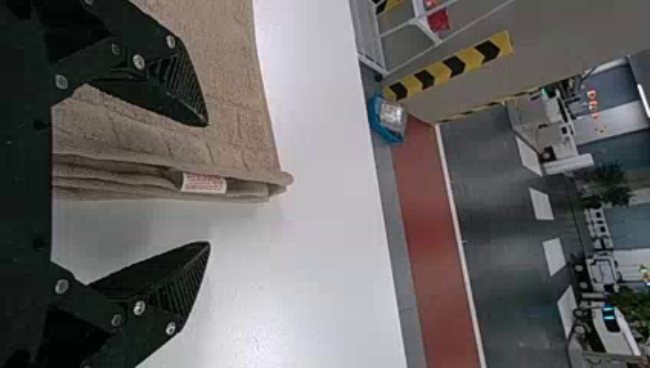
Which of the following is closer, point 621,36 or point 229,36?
point 229,36

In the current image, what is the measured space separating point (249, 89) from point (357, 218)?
6.67 inches

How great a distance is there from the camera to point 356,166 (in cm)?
37.0

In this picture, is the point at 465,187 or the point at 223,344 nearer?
the point at 223,344

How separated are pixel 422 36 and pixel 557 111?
667.1cm

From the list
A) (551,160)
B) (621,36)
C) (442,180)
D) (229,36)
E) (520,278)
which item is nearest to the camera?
(229,36)

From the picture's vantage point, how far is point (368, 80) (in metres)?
2.153

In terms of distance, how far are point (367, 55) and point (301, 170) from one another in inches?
76.15

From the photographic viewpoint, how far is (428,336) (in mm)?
2091

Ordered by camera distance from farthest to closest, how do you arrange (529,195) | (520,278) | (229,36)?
1. (529,195)
2. (520,278)
3. (229,36)

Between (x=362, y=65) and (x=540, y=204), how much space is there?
18.508 ft

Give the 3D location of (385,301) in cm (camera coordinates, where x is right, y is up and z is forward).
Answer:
(5.9, -12.7, 35.4)

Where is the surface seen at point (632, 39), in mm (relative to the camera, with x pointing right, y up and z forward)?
(1682, 799, 1843)

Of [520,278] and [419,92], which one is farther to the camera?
[520,278]

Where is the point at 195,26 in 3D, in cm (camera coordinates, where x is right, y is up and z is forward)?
(-9.6, 11.1, 23.6)

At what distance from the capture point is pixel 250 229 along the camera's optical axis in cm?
24.8

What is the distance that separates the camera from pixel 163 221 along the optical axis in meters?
0.202

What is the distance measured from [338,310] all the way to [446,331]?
2336 mm

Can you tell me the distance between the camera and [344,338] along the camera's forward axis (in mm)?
294

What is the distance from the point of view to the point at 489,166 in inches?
161.30

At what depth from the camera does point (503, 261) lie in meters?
3.607

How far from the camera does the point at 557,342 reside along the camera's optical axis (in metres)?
4.553

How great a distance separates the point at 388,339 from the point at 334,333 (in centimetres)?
8.5
